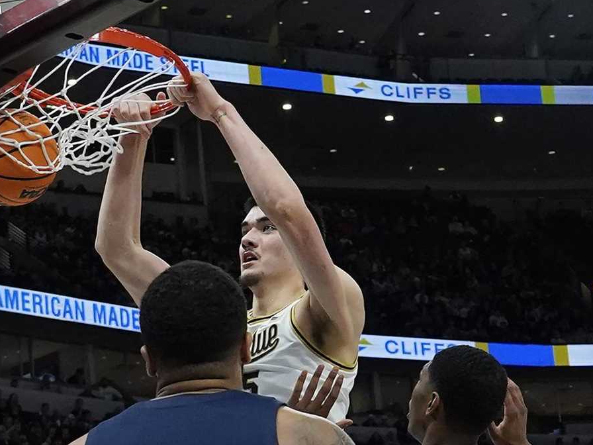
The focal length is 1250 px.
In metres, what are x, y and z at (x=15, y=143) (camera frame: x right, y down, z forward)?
(-0.85, -0.24, 3.78)

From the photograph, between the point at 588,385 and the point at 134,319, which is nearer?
the point at 134,319

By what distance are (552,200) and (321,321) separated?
23.9 meters

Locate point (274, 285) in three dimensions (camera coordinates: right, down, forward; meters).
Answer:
(-0.06, 0.18, 3.68)

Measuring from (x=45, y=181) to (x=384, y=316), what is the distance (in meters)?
17.0

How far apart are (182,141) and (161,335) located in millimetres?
21538

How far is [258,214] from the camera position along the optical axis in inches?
147

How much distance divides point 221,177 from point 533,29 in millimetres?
6698

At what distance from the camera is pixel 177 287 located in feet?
7.04

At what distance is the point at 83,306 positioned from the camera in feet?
58.5

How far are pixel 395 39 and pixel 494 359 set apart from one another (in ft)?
71.2

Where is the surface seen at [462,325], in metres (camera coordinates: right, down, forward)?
(2.81, 1.74, 21.25)

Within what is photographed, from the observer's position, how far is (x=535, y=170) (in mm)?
26251

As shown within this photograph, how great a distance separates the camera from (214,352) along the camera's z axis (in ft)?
7.03

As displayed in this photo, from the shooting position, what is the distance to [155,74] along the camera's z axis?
13.1 ft

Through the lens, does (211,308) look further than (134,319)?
No

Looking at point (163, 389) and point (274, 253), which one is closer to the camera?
point (163, 389)

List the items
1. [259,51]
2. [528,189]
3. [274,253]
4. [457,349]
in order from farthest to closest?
[528,189] > [259,51] > [274,253] > [457,349]

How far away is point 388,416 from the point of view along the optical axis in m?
20.6

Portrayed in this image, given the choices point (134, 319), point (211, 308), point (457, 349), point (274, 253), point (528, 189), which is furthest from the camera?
point (528, 189)

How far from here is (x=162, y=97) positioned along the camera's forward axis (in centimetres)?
396

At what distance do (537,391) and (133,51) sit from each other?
1990cm

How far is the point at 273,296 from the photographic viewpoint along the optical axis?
368 centimetres
